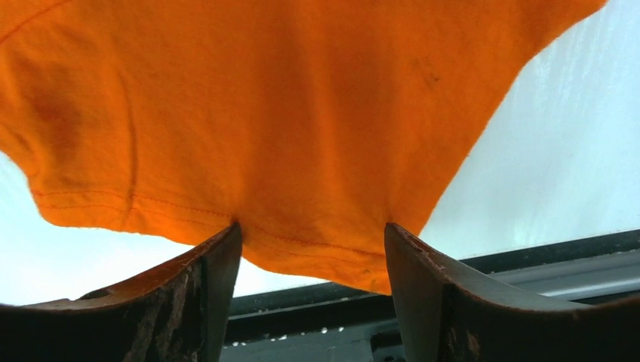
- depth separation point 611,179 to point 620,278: 0.04 m
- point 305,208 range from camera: 0.14 m
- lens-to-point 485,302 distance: 0.06 m
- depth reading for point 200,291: 0.09 m
